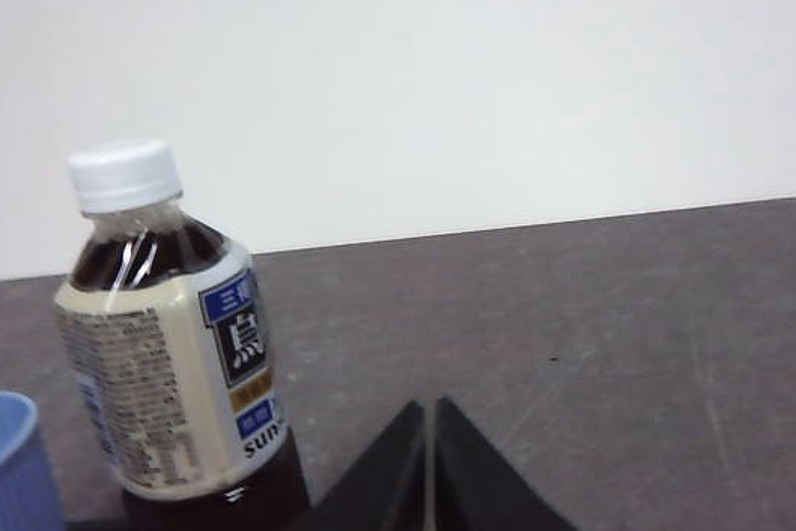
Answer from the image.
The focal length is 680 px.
1. On which side of the bottle at (x=158, y=303), right or left as the camera sees it, should a brace go so it doesn't tip when the gripper pulls it sideways?
right
2. If you had to nudge the bottle at (x=158, y=303) out of the gripper's reach, which direction, right or left, in the camera frame would you nudge it?
left
